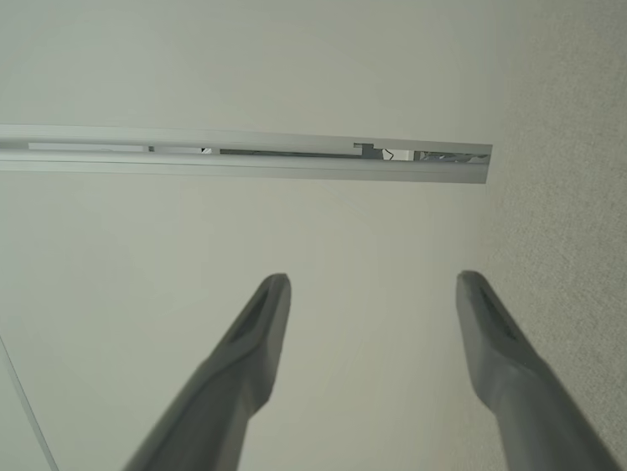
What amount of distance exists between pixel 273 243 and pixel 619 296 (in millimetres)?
670

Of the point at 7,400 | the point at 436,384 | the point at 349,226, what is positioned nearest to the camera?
the point at 349,226

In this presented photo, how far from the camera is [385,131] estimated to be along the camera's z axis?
0.709 meters

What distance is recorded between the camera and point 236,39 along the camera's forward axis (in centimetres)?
68.4

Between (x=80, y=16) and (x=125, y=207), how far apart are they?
31.5cm

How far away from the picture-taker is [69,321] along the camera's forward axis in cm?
92.5

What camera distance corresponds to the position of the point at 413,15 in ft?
2.089

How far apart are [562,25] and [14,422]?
4.286ft

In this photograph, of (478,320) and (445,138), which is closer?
(478,320)

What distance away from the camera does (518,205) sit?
0.292 m

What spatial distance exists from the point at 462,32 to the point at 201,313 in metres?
0.709

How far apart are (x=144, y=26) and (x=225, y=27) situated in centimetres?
12.7

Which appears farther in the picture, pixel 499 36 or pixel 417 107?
pixel 417 107

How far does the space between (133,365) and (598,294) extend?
0.960 m

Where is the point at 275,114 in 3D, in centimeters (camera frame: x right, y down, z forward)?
(-6.2, -20.4, 72.2)

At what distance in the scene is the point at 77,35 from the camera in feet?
2.326

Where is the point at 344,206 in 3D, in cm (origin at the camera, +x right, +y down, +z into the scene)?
(5.9, -5.5, 76.4)

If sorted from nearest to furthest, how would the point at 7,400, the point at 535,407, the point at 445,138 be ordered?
the point at 535,407, the point at 445,138, the point at 7,400

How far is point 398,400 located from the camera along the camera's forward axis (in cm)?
90.3

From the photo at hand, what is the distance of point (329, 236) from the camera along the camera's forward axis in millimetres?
788

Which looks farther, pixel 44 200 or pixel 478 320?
pixel 44 200

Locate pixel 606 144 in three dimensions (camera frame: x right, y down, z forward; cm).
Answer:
(14.5, -4.5, 18.8)

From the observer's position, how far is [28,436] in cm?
105.7
